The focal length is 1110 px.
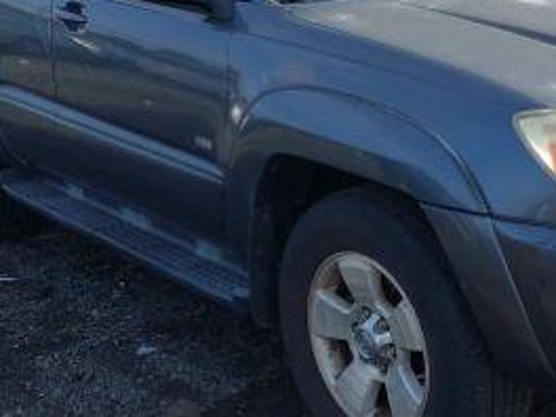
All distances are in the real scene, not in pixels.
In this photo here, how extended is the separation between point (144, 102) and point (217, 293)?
75cm

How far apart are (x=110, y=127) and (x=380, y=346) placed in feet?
4.97

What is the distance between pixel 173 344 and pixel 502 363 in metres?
1.79

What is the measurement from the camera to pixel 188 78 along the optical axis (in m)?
3.58

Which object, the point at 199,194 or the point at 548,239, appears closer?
the point at 548,239

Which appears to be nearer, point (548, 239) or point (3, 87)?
point (548, 239)

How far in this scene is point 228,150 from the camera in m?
3.43

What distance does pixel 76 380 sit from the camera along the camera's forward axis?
4022 mm

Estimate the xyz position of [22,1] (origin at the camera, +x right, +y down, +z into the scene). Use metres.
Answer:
(-1.03, -0.84, 4.58)

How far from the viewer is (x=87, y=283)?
4.92m

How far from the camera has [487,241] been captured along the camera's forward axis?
2590mm

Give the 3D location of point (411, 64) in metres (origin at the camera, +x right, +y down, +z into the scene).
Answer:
(0.35, -0.38, 2.87)

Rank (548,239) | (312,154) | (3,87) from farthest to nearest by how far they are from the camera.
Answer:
(3,87)
(312,154)
(548,239)

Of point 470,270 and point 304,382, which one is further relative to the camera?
point 304,382

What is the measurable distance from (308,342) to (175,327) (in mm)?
1220

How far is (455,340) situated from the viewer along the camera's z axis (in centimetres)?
276

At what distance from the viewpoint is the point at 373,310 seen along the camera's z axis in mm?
3067

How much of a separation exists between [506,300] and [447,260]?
21cm

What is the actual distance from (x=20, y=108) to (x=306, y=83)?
197 centimetres

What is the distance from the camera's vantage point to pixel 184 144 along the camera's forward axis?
3.68 meters

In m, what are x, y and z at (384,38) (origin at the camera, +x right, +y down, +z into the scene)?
(0.29, -0.47, 3.02)

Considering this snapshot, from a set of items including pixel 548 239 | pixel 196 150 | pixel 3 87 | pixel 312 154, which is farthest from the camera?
pixel 3 87

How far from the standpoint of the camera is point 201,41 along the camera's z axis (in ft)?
11.5
